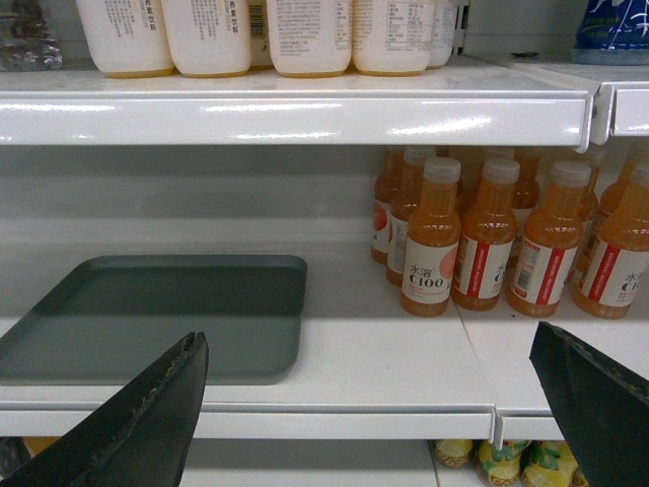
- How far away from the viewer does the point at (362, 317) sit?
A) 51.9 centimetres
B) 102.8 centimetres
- A)
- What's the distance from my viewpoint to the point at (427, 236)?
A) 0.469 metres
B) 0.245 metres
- A)
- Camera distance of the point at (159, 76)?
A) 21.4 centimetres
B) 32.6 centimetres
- B)
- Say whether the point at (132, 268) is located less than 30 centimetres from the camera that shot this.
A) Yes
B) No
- B)
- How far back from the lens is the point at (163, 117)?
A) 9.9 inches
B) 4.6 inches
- A)
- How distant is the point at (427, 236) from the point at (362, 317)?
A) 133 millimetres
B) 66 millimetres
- A)
